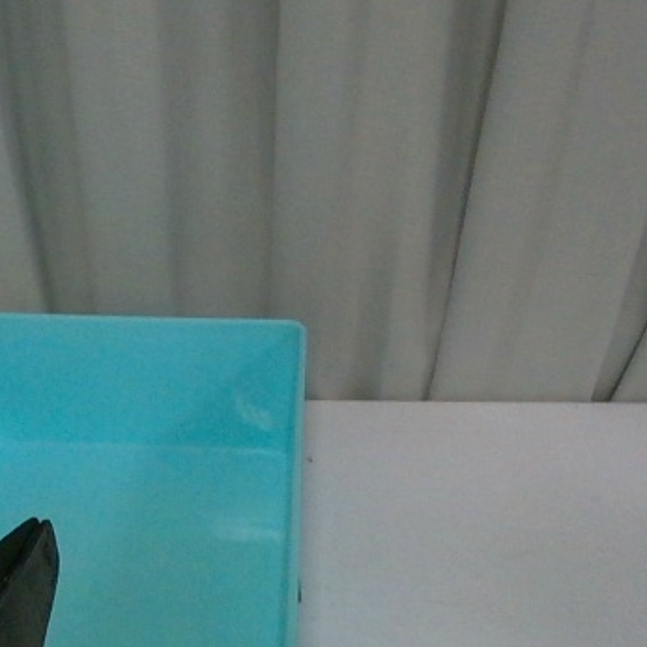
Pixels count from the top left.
- Horizontally speaking, is the turquoise plastic tray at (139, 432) right of the tool tip? (Y/N)
- N.
- Along the approach direction, how far is the turquoise plastic tray past the fingertips? Answer in a sentence.
- Depth-wise, along the approach, the turquoise plastic tray lies in front of the fingers by 35.7cm.
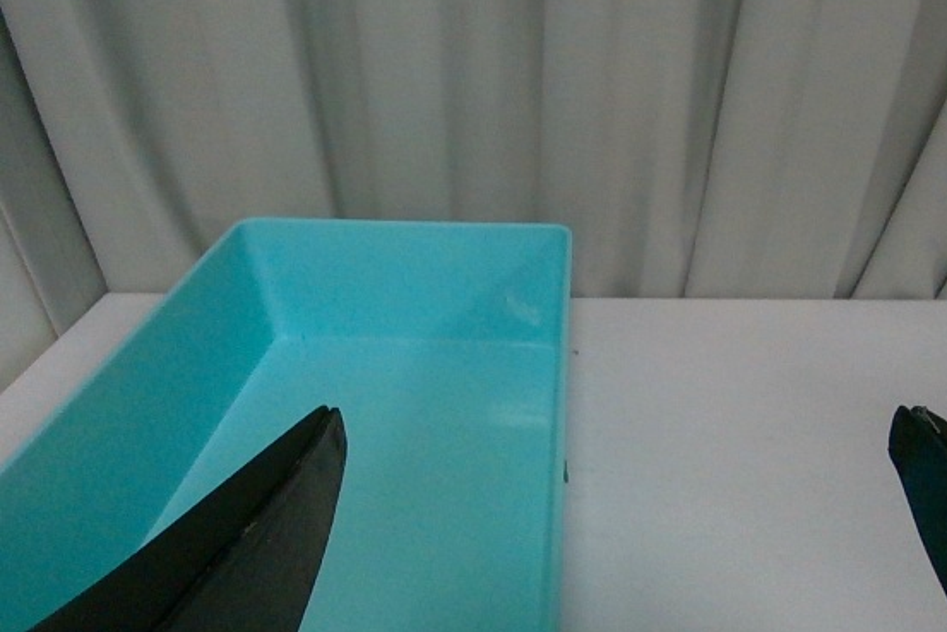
- Horizontally speaking, is the turquoise plastic tray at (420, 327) right of the tool tip? (Y/N)
- N.
- Along the approach direction, how far is the turquoise plastic tray past the fingertips? Answer in a sentence.
- Depth-wise, along the approach, the turquoise plastic tray lies in front of the fingers by 35.7cm.
